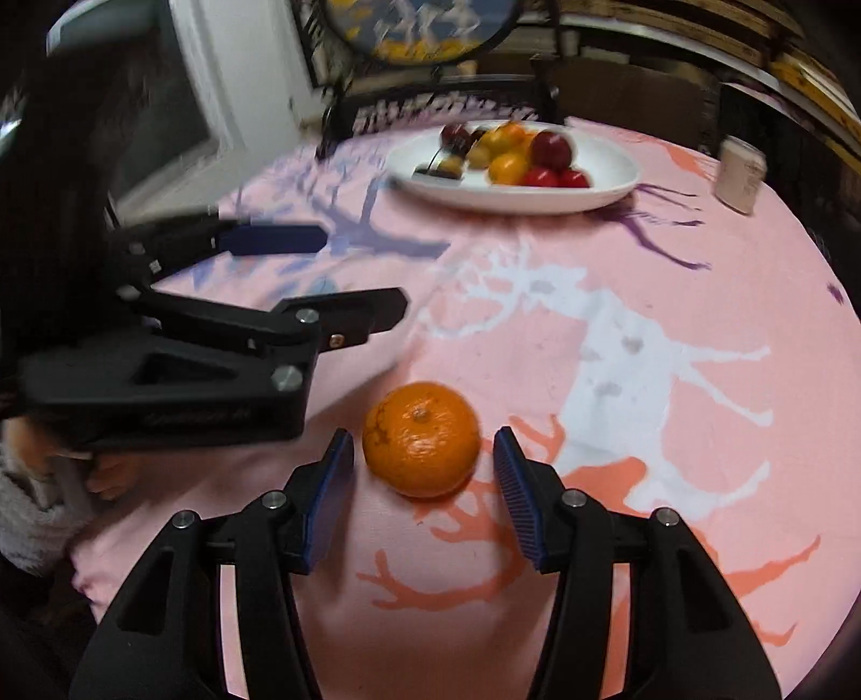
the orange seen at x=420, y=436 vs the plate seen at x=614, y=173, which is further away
The plate.

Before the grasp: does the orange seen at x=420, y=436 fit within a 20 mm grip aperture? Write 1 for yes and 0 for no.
0

